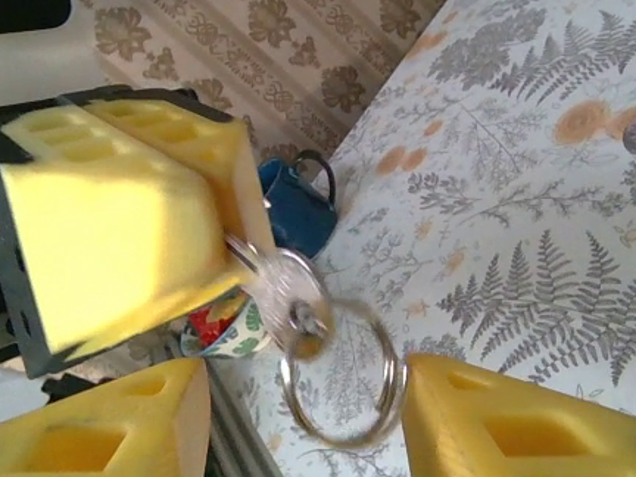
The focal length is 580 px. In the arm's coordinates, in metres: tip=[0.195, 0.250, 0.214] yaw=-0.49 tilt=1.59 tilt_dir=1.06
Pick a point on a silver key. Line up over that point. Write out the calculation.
Silver key: at (284, 293)
Where the gripper would land: below the image
Gap right in the image: about 0.010 m
Gap up in the image: about 0.000 m
Image right, in the arm's axes = (cos(yaw), sin(yaw)) = (cos(-0.49), sin(-0.49)) = (0.882, -0.471)
Image up, in the arm's axes = (-sin(yaw), cos(yaw)) = (0.471, 0.882)
Move = gap right * image right + gap up * image up = 0.010 * (0.882, -0.471) + 0.000 * (0.471, 0.882) = (0.009, -0.005) m
New position = tip + move = (0.195, 0.250) + (0.009, -0.005) = (0.204, 0.245) m
Length of the move = sqrt(0.009^2 + (-0.005)^2) = 0.010 m
Lined up before moving (within 0.02 m)? 0.010 < 0.02, so yes
